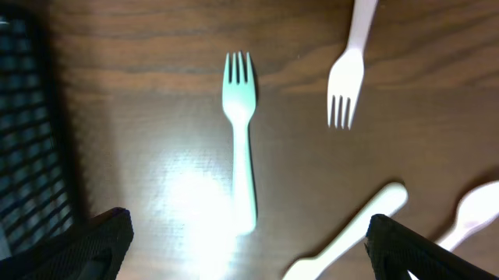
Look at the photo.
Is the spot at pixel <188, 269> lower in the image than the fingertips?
Yes
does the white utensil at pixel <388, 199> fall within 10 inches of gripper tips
Yes
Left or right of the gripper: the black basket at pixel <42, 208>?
left
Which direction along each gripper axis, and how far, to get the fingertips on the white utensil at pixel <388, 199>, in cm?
right: 12.6 / down: 7.2 / forward: 11.2
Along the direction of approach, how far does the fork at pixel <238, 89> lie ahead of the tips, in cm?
12.7
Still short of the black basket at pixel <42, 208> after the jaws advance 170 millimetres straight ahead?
No
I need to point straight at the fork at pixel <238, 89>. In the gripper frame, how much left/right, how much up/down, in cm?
left: 0.8 / up: 2.4
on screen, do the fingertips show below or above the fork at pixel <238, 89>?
Below
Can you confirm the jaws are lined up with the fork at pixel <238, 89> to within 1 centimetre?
No
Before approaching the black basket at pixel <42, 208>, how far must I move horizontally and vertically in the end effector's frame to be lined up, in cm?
left: 15.4 / down: 5.4
